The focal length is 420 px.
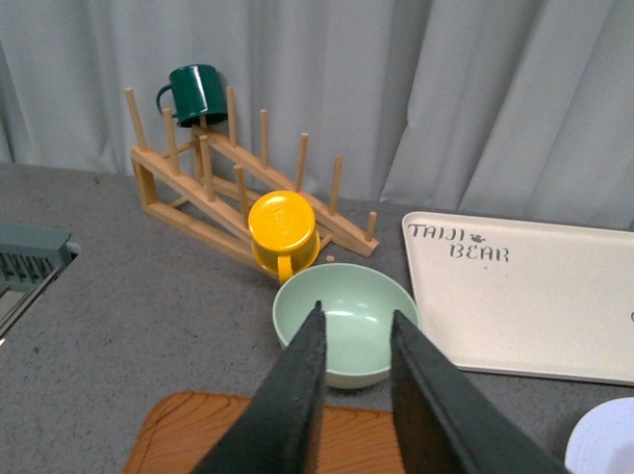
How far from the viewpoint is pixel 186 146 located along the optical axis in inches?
22.74

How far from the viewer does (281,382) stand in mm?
73

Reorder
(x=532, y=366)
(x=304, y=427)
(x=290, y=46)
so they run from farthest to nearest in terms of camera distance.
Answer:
(x=290, y=46) > (x=532, y=366) > (x=304, y=427)

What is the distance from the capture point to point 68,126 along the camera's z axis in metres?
0.638

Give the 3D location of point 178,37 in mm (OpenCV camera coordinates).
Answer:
(-186, -267, 559)

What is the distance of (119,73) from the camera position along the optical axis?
0.592 meters

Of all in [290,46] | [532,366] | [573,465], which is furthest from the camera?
[290,46]

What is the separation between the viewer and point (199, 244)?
1.802 feet

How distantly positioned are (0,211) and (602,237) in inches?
35.06

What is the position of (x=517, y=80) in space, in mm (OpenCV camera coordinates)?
(257, -200, 535)

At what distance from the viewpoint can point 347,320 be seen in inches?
17.24

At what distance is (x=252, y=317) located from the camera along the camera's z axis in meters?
0.449

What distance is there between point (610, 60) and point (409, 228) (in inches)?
12.79

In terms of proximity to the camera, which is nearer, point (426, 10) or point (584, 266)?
point (426, 10)

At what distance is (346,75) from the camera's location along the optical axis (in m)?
0.551

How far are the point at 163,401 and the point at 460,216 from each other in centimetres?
48.6

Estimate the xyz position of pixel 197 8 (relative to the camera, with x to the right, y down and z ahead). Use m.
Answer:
(-0.155, -0.295, 0.539)

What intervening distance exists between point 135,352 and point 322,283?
0.196 meters

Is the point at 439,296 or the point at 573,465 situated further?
the point at 439,296

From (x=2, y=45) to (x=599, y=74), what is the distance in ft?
2.591

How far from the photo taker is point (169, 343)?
41.1cm

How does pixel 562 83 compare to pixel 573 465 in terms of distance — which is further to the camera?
pixel 562 83

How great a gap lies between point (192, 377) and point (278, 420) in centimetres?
35.1
